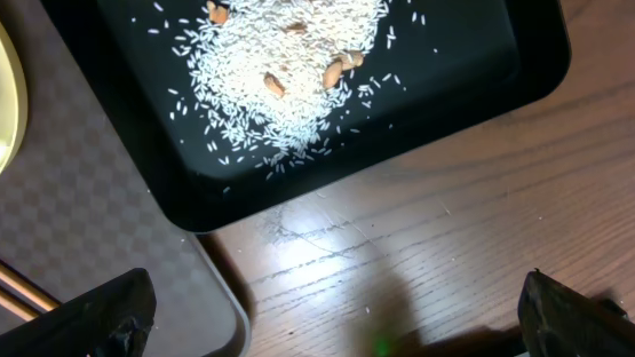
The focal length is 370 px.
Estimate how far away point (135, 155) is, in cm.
23.9
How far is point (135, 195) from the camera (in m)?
0.283
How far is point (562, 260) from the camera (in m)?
0.301
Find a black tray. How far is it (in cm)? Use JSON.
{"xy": [507, 66], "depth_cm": 25.7}
